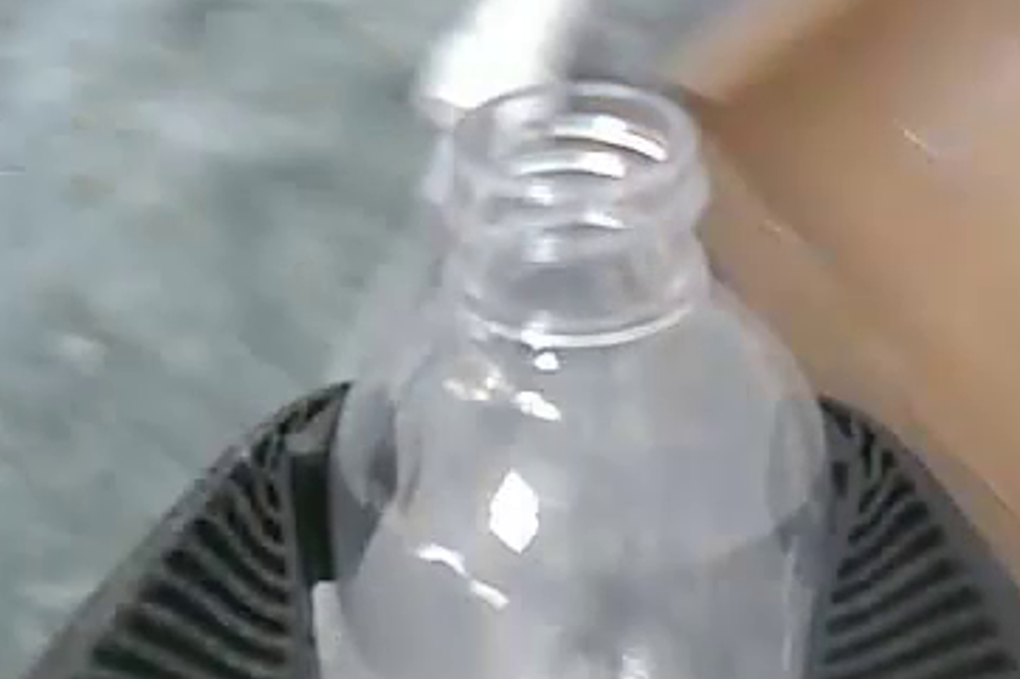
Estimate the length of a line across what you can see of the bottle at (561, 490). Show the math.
True size ~ 4.5 cm
Endpoints: (333, 490), (824, 490)
Size in pixels = 824 - 333 = 491 px
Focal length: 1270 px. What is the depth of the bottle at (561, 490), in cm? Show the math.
Distance = focal length * true size / size in pixels = 1270 * 4.5 / 491 = 11.6 cm
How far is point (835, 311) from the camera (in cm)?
22.3
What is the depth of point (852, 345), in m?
0.226
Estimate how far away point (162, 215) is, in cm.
25.7
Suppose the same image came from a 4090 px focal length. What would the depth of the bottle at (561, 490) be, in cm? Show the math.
Distance = focal length * true size / size in pixels = 4090 * 4.5 / 491 = 37.5 cm
